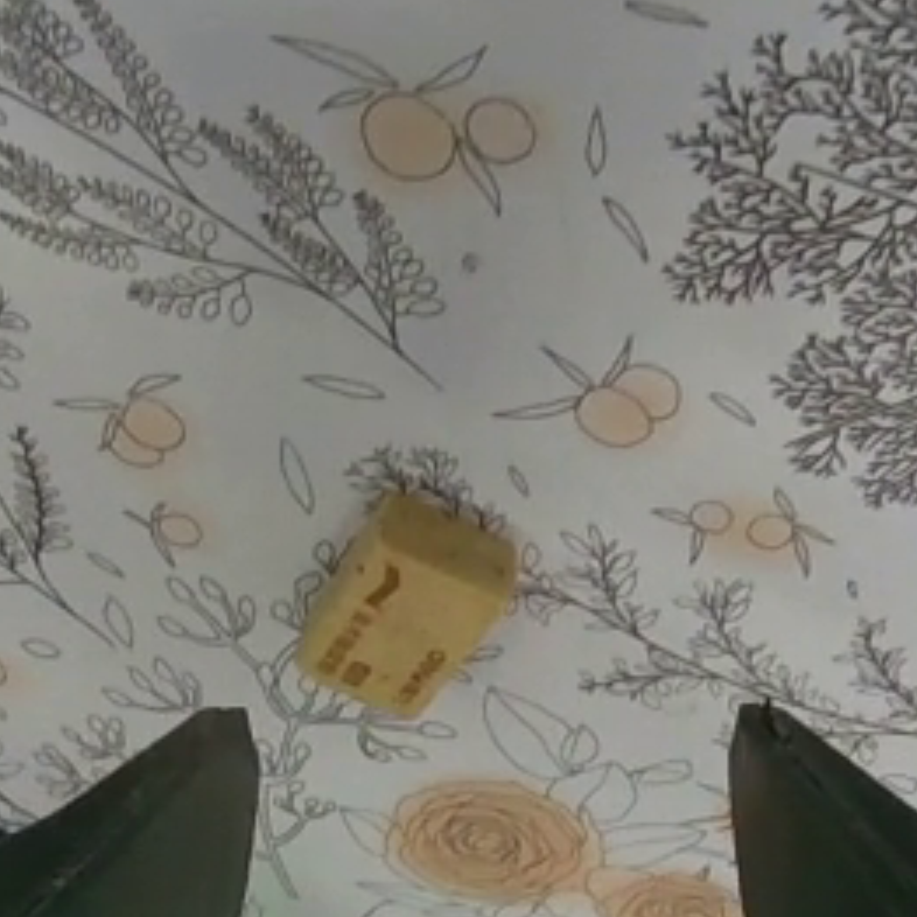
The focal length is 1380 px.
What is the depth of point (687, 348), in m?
0.179
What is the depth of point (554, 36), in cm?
15.2
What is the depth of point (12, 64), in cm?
16.1
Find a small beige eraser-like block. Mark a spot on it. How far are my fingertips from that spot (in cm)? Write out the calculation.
Where the fingertips would meet: pixel (489, 731), depth ≈ 14.9 cm
Small beige eraser-like block: pixel (418, 589), depth ≈ 19.7 cm
Forward = object depth − fingertip depth = 19.7 − 14.9 = 4.8 cm
Right of the fingertips ≈ -1.1 cm
Down from the fingertips ≈ -1.4 cm
Distance = √(forward² + right² + down²) = √(4.8² + (-1.1)² + (-1.4)²) = 5.1 cm
